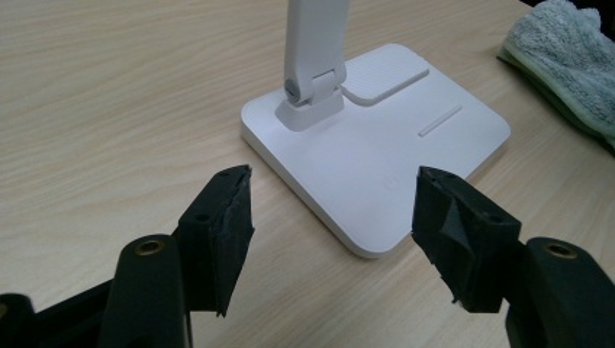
distance camera the spot at pixel (180,139)
Tell me briefly. I'd say 7.6 inches.
Is the hinge joint at (312,90) less than 12 inches out from the lens? Yes.
Could you estimate how far the pale blue-green cloth at (573,58) is from the camera? Tell me briefly. It's about 10.5 inches away.
Determine whether the spot at pixel (477,163) or the spot at pixel (567,109) is closer to the camera. Tell me briefly. That would be the spot at pixel (477,163).
Depth estimate for the spot at pixel (61,239), please. Tell me briefly. Maybe 5.7 inches.
Camera distance of the spot at pixel (373,26)? Tell me briefly. Estimated at 12.6 inches.
From the spot at pixel (173,190), how far is the hinge joint at (312,90)? Tell me briefly. I'd say 3.7 inches.
